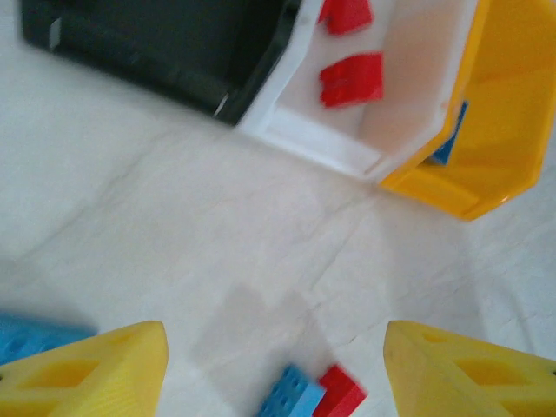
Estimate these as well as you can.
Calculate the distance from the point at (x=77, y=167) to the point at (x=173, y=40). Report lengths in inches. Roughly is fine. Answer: I get 4 inches.
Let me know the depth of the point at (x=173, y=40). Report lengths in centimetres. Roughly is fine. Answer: That's 22 centimetres.
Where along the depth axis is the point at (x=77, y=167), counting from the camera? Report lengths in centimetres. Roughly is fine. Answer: Estimated at 21 centimetres.
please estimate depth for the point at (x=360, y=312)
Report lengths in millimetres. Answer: Estimated at 316 millimetres.
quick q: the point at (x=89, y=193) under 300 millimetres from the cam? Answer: Yes.
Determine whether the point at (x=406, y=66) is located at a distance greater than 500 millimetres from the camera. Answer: No.
